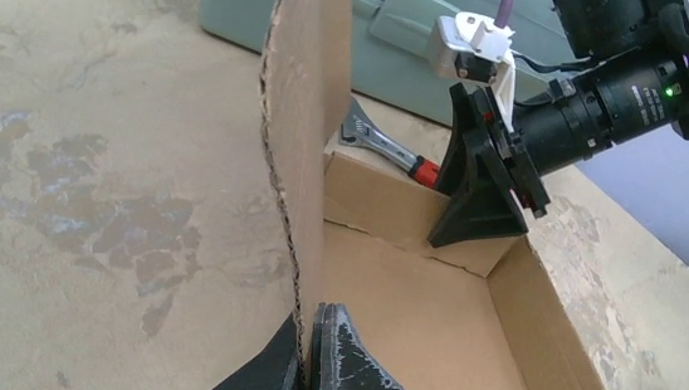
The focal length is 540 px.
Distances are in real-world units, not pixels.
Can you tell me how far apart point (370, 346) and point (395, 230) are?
112 mm

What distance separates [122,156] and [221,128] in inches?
3.74

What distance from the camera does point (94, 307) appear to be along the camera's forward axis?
1.078 ft

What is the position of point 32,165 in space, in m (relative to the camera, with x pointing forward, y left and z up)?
(0.376, 0.217, 0.020)

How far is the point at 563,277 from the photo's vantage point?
54.9 centimetres

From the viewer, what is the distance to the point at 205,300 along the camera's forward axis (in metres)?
0.363

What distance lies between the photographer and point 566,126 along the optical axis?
0.369m

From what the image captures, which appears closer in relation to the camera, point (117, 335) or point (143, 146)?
point (117, 335)

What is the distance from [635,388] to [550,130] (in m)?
0.281

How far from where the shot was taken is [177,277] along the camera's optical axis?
366mm

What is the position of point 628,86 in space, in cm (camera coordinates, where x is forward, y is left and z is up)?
(35.3, -18.5, 7.1)

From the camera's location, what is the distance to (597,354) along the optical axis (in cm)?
49.4

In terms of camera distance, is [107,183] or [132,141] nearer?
[107,183]

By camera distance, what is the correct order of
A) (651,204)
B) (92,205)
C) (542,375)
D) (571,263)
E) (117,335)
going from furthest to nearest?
(651,204)
(571,263)
(542,375)
(92,205)
(117,335)

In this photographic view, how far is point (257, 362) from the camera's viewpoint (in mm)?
104

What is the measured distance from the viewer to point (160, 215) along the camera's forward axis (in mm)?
393

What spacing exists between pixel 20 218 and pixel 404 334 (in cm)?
27.8

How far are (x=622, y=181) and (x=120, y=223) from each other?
2.142ft

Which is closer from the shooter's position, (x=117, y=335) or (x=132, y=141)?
(x=117, y=335)

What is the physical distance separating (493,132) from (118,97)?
30.3cm

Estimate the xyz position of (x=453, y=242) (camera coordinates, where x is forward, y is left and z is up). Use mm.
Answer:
(445, -90, -39)

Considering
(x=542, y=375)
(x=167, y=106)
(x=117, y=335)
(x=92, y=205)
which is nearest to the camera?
(x=117, y=335)

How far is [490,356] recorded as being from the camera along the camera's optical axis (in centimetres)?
43.1
